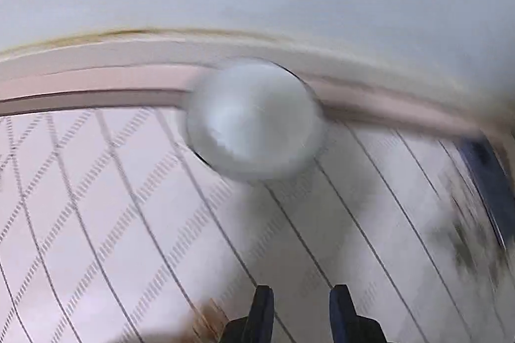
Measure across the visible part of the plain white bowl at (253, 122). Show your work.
True size ≈ 11.2 cm
Edge pixels: (212, 168), (296, 76)
Apparent size = √((296 - 212)² + (168 - 76)²) = 125 px
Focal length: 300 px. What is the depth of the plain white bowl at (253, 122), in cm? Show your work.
Distance = focal length · true size / apparent size = 300 · 11.2 / 125 = 26.9 cm
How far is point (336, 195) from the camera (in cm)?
29.4
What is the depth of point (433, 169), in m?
0.34
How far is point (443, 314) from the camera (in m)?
0.30
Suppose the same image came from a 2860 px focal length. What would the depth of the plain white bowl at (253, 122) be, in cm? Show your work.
Distance = focal length · true size / apparent size = 2860 · 11.2 / 125 = 256.3 cm
